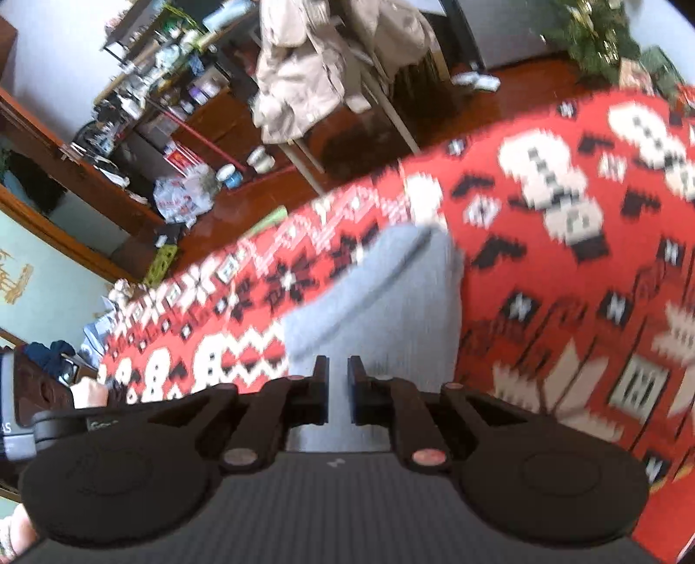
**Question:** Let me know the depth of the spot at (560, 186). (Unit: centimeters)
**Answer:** 20.0 centimeters

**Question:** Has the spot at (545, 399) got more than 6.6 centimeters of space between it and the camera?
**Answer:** Yep

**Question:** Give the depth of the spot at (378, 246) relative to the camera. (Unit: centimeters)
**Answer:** 22.1 centimeters

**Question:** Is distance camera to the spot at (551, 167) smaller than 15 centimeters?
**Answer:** Nope

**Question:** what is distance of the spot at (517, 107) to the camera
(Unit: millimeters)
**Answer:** 884 millimeters

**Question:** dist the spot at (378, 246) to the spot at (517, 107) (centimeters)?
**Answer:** 109.0 centimeters

